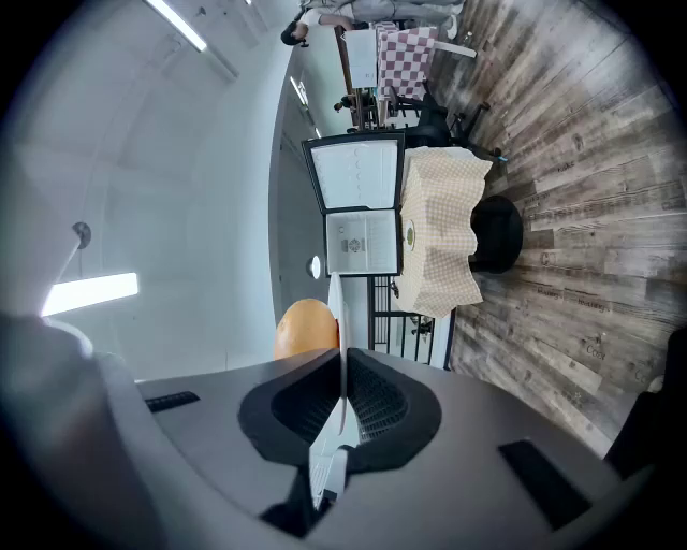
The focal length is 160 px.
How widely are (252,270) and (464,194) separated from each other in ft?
7.302

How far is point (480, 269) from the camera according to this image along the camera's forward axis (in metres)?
1.053

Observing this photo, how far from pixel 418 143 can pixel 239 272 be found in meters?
2.379

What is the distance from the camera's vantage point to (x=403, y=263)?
3.172 ft

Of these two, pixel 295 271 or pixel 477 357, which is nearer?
pixel 477 357

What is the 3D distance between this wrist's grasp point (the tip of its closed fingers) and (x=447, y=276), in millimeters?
674

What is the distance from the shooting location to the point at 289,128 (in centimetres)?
321.2

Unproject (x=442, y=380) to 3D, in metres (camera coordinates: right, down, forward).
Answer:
(0.049, 0.055, 0.065)

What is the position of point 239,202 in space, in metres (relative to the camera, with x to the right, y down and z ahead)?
(-1.445, -0.965, 1.935)

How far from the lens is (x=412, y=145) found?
0.865 meters

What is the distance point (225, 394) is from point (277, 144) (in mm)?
2818

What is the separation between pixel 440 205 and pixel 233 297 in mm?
2526

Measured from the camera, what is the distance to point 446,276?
24.31 inches

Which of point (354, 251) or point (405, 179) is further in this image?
point (354, 251)

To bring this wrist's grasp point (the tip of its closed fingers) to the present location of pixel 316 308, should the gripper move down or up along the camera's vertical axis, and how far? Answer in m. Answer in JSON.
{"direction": "up", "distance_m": 0.022}

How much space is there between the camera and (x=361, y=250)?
117.9cm

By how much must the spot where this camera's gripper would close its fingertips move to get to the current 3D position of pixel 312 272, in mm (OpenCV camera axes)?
(-686, -46, 3468)

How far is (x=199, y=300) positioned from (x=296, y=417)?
3095 millimetres

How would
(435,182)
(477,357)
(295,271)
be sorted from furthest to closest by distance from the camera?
(295,271) → (477,357) → (435,182)

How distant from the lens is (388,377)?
0.073m

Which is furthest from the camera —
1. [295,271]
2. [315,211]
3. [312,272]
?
[315,211]

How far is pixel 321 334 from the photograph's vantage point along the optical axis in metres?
0.129

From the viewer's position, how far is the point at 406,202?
0.793 meters

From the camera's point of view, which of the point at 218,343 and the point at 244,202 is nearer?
the point at 244,202

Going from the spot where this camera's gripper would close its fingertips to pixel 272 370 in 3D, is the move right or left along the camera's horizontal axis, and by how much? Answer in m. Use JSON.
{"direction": "left", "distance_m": 0.031}

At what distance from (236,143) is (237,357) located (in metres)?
3.386

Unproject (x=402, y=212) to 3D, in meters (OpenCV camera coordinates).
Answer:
(0.344, -0.356, 0.905)
